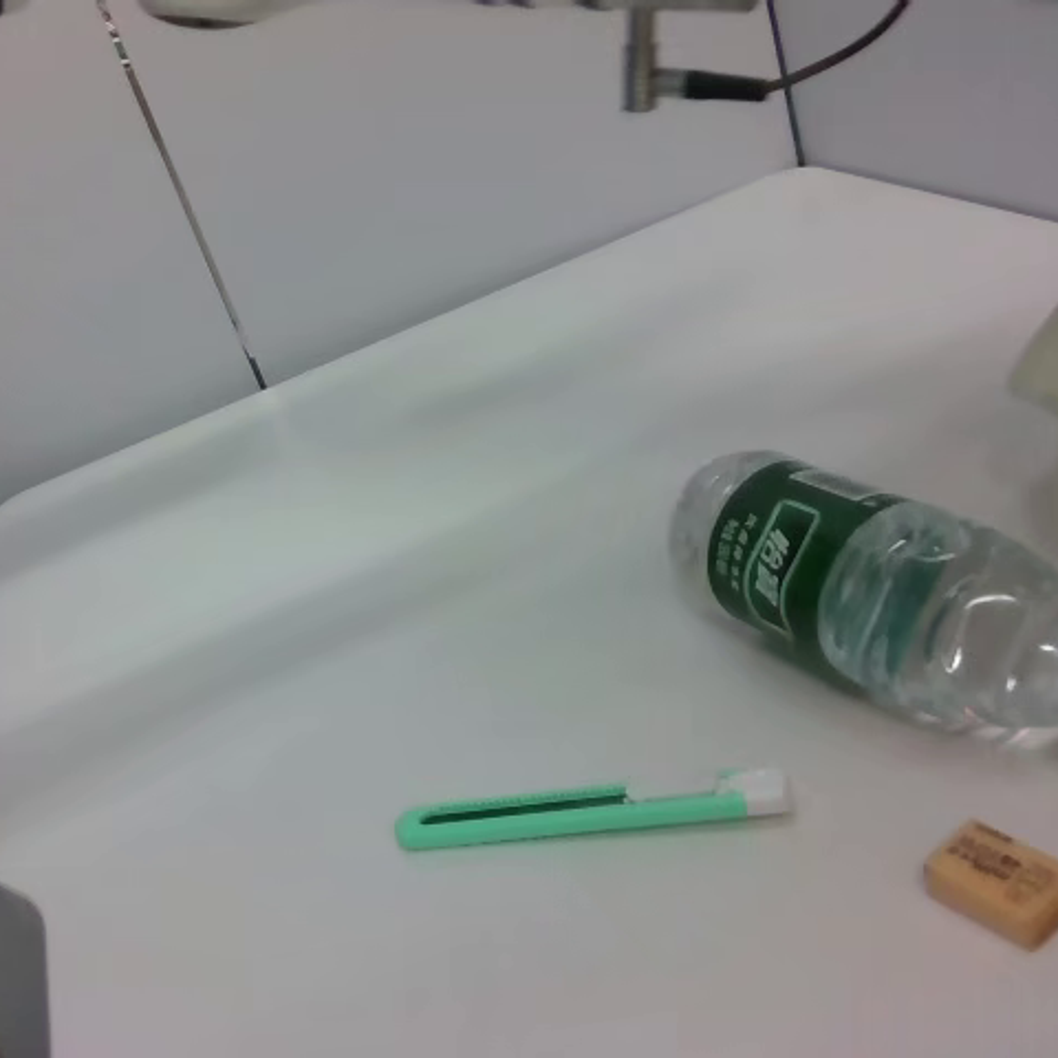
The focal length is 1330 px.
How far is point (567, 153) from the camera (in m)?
0.888
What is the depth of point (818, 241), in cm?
79.6
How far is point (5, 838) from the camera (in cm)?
52.3
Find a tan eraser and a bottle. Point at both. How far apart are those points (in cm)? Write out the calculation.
Tan eraser: pixel (1006, 880), depth ≈ 33.8 cm
Bottle: pixel (880, 607), depth ≈ 39.8 cm
Difference across the image ≈ 6.6 cm
Depth difference = 39.8 − 33.8 = 6.0 cm
Distance = √(difference across the image² + depth difference²) = √(6.6² + 6.0²) = 8.9 cm
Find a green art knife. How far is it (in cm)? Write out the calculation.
Pixel: (594, 814)
Edge pixels: (395, 833), (787, 791)
Apparent size = √((787 − 395)² + (833 − 791)²) = 394 px
Real size ≈ 12.7 cm
Depth = focal length × real size ÷ apparent size = 1330 × 12.7 ÷ 394 = 42.9 cm
